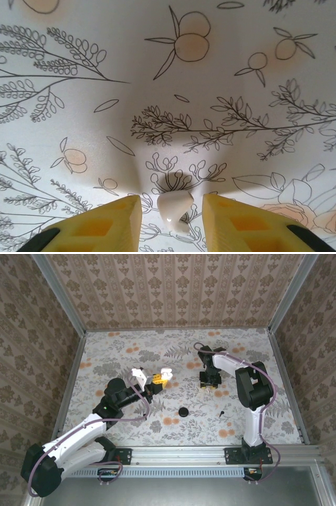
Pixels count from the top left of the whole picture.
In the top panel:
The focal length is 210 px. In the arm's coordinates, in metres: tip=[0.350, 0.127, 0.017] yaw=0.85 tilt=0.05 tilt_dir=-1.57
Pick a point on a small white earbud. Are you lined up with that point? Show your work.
Small white earbud: pixel (173, 207)
Going straight down, the gripper lands at: (172, 201)
Gap right in the picture ≈ 0.000 m
Gap up in the picture ≈ -0.004 m
Picture right, in the arm's axes = (cos(yaw), sin(yaw)) = (cos(0.85), sin(0.85)) = (0.660, 0.751)
Picture up, in the arm's axes = (-sin(yaw), cos(yaw)) = (-0.751, 0.660)
Move = gap right × picture right + gap up × picture up = 0.000 × (0.660, 0.751) + (-0.004) × (-0.751, 0.660) = (0.003, -0.003) m
Goal = tip + move = (0.350, 0.127) + (0.003, -0.003) = (0.353, 0.124) m
Length of the move = √(0.003² + (-0.003)²) = 0.004 m
Lined up (within 0.02 m)? 0.004 < 0.02, so yes
